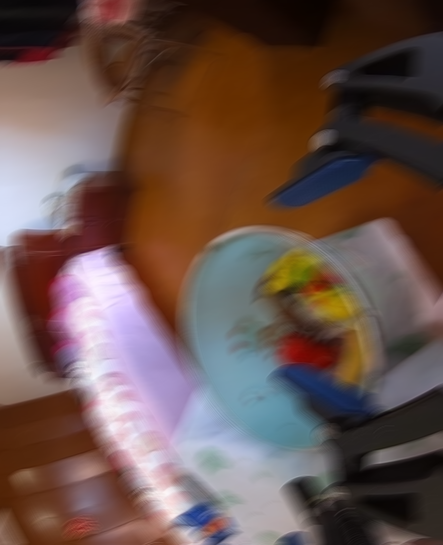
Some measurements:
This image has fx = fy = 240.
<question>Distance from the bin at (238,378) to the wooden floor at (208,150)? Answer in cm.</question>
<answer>107.5</answer>
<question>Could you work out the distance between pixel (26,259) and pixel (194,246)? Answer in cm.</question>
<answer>143.5</answer>
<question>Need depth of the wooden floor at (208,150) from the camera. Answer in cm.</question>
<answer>106.7</answer>
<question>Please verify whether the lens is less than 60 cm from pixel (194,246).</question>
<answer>nope</answer>
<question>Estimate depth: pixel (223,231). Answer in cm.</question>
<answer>106.5</answer>
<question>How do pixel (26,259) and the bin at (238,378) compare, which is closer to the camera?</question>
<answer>bin at (238,378)</answer>
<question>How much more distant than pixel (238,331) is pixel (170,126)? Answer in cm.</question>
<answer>93.6</answer>
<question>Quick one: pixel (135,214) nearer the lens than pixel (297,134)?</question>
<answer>nope</answer>
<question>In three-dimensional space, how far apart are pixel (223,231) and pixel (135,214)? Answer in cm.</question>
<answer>95.0</answer>
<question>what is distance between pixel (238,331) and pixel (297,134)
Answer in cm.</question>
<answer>74.8</answer>
